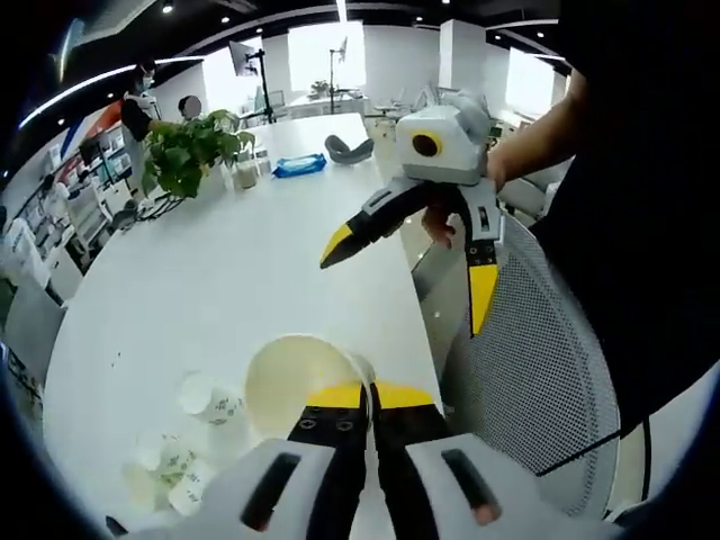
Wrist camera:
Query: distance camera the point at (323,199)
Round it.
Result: Around 59 cm.
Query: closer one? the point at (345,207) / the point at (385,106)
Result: The point at (345,207).
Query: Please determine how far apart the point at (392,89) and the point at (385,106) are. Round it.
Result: Around 56 cm.
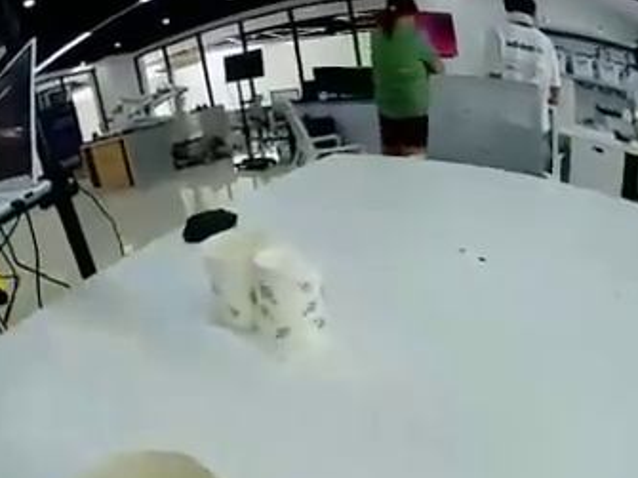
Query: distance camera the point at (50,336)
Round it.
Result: Around 39 cm.
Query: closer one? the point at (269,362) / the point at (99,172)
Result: The point at (269,362).
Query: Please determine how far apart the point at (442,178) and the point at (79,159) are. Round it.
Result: Around 530 cm.
